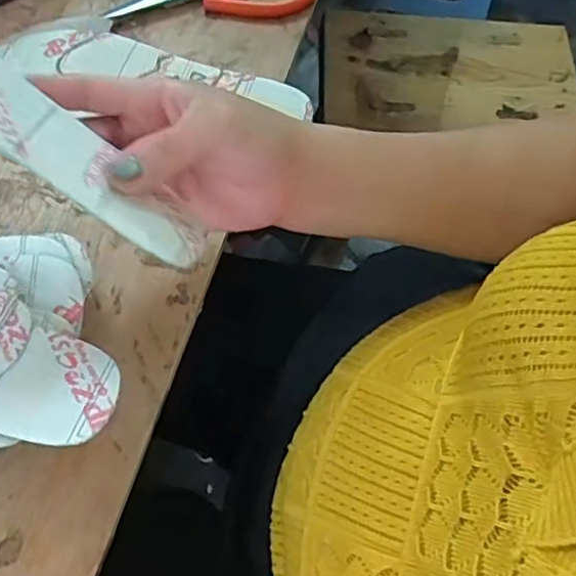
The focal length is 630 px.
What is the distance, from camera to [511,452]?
0.246m

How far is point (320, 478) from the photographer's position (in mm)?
348

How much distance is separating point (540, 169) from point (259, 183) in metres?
0.172

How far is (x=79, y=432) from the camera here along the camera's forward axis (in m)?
0.280

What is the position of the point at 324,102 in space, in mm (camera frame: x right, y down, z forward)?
(43, -230, 764)

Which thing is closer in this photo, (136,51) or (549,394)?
(549,394)

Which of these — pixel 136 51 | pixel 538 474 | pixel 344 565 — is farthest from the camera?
pixel 136 51

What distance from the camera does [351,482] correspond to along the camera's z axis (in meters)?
0.334

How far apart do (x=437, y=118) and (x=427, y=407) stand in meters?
0.542

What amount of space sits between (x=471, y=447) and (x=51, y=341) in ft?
0.640

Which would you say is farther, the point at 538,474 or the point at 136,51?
the point at 136,51

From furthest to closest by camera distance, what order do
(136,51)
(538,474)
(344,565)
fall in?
(136,51), (344,565), (538,474)

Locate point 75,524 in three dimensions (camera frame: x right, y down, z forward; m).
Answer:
(-0.109, 0.118, 0.320)

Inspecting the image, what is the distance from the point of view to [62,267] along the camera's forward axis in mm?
332

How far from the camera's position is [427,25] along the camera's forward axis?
0.834 metres

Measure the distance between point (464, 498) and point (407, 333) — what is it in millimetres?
137

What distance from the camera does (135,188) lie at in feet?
0.893

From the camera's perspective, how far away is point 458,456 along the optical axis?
0.889 feet

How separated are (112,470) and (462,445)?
0.579 ft

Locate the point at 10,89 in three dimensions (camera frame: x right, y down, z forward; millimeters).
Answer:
(-123, -88, 259)

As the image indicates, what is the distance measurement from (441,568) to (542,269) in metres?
0.119

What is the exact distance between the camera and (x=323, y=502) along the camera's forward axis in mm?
340
